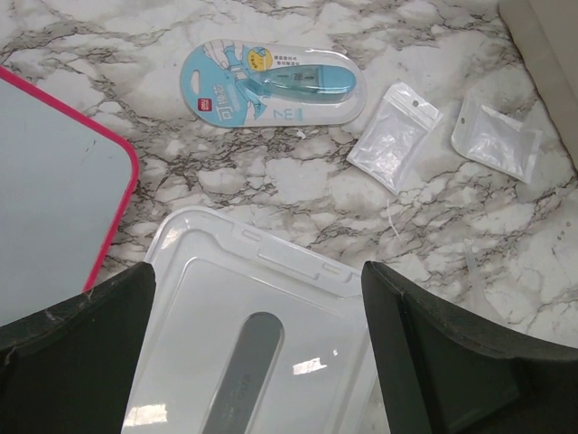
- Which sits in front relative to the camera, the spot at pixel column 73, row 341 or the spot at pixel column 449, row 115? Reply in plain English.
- Of the spot at pixel column 449, row 115 and the spot at pixel column 73, row 341, the one nearer the lens is the spot at pixel column 73, row 341.
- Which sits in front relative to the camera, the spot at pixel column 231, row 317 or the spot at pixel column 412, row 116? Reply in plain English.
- Of the spot at pixel column 412, row 116 and the spot at pixel column 231, row 317, the one nearer the lens is the spot at pixel column 231, row 317.
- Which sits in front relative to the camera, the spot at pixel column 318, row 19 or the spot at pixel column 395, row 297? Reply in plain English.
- Of the spot at pixel column 395, row 297 and the spot at pixel column 318, row 19, the one nearer the lens is the spot at pixel column 395, row 297.
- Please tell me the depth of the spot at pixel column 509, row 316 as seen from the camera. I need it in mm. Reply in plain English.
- The depth of the spot at pixel column 509, row 316 is 383 mm.
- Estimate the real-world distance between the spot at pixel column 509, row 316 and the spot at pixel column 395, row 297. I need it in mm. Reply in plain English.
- Measured in 3D, the distance from the spot at pixel column 509, row 316 to the spot at pixel column 395, row 297 is 336 mm.
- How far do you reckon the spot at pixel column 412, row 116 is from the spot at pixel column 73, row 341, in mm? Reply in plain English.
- The straight-line distance between the spot at pixel column 412, row 116 and the spot at pixel column 73, row 341 is 359 mm.
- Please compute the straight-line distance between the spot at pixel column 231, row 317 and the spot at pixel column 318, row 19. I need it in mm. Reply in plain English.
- The spot at pixel column 231, row 317 and the spot at pixel column 318, row 19 sit about 285 mm from each other.
